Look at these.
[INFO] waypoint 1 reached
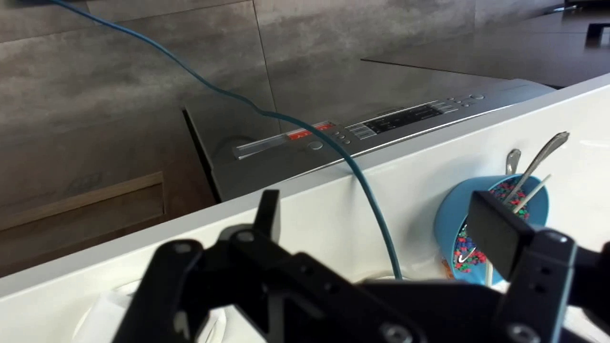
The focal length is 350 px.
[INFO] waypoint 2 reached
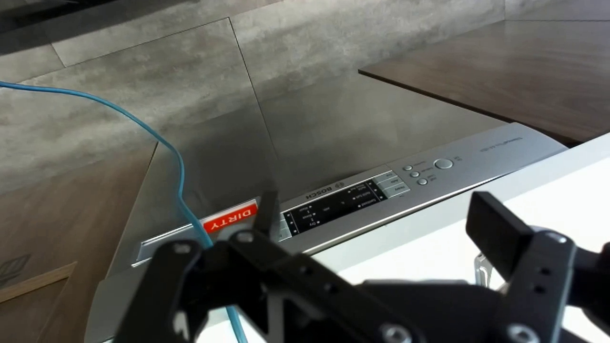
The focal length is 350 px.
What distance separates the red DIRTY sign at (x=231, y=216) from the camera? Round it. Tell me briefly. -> Somewhere near 44 cm.
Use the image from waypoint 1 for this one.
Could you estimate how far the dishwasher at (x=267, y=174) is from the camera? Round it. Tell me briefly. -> I'd estimate 46 cm.
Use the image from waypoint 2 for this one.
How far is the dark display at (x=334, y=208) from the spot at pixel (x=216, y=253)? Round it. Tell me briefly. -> Roughly 29 cm.
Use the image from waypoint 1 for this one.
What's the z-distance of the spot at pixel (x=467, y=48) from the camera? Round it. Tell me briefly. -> Estimated at 109 cm.
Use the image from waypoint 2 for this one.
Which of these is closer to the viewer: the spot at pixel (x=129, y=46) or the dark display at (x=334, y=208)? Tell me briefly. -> The dark display at (x=334, y=208) is the nearer one.
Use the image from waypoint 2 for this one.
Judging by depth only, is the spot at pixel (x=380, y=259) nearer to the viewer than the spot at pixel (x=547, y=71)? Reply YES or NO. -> YES
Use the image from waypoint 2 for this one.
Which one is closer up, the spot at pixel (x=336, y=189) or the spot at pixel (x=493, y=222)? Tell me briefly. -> It looks like the spot at pixel (x=493, y=222) is nearer.
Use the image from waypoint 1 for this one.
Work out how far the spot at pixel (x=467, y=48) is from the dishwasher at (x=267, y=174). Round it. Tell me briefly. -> About 92 cm.
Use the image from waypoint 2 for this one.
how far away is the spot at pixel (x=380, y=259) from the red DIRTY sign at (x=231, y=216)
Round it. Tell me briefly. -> roughly 19 cm
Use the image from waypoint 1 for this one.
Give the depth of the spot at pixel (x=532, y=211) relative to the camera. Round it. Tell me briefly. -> Its depth is about 52 cm.
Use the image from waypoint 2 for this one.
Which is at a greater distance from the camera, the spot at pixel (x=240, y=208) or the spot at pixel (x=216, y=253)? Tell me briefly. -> Looks like the spot at pixel (x=240, y=208).
